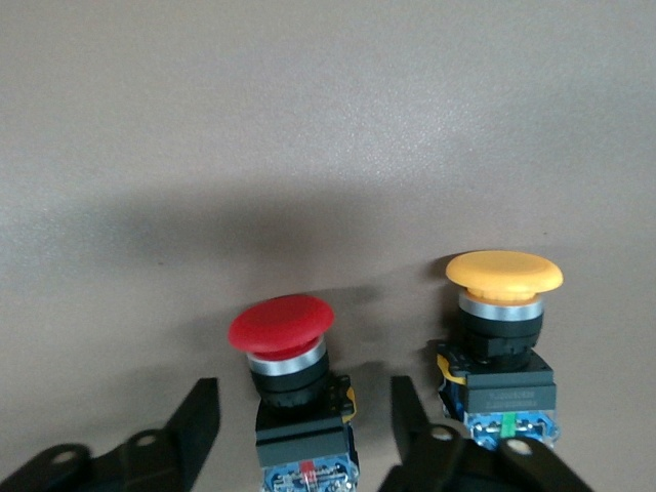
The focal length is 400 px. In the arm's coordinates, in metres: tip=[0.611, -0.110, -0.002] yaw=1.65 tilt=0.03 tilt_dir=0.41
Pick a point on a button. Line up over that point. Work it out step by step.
Button: at (292, 380)
Where the gripper would land: (304, 391)
Error right in the picture ≈ -0.003 m
Error up in the picture ≈ 0.015 m
Picture right, in the arm's axes = (cos(yaw), sin(yaw)) = (cos(1.65), sin(1.65)) = (-0.079, 0.997)
Picture up, in the arm's axes = (-sin(yaw), cos(yaw)) = (-0.997, -0.079)
Move = error right × picture right + error up × picture up = -0.003 × (-0.079, 0.997) + 0.015 × (-0.997, -0.079) = (-0.015, -0.004) m
New position = tip + move = (0.611, -0.110) + (-0.015, -0.004) = (0.596, -0.114) m
Distance to move = √((-0.015)² + (-0.004)²) = 0.016 m
Lined up before the move (within 0.02 m)? 0.016 < 0.02, so yes
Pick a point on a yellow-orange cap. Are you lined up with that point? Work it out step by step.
Yellow-orange cap: at (503, 273)
Where the gripper would land: (304, 391)
Error right in the picture ≈ 0.071 m
Error up in the picture ≈ 0.054 m
Picture right, in the arm's axes = (cos(yaw), sin(yaw)) = (cos(1.65), sin(1.65)) = (-0.079, 0.997)
Picture up, in the arm's axes = (-sin(yaw), cos(yaw)) = (-0.997, -0.079)
Move = error right × picture right + error up × picture up = 0.071 × (-0.079, 0.997) + 0.054 × (-0.997, -0.079) = (-0.059, 0.067) m
New position = tip + move = (0.611, -0.110) + (-0.059, 0.067) = (0.552, -0.043) m
Distance to move = √((-0.059)² + 0.067²) = 0.089 m
Lined up (within 0.02 m)? 0.089 ≥ 0.02, so no
